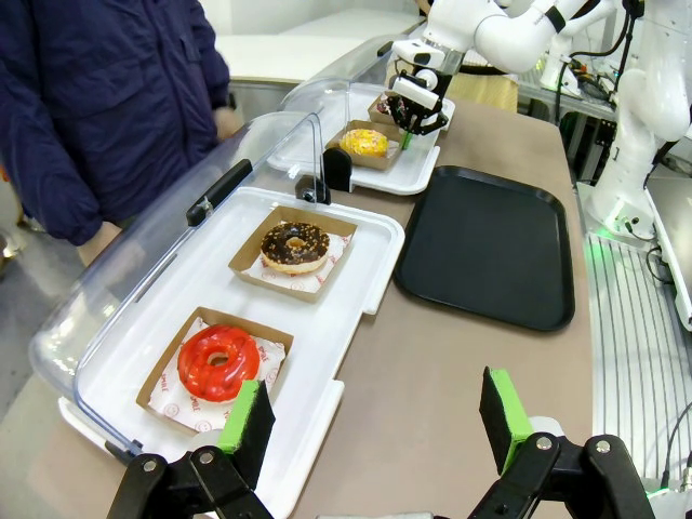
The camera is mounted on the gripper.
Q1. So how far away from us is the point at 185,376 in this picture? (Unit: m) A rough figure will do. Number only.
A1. 0.38

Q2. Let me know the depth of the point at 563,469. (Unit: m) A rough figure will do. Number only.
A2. 0.09

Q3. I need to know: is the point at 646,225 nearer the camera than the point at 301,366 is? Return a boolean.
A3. False

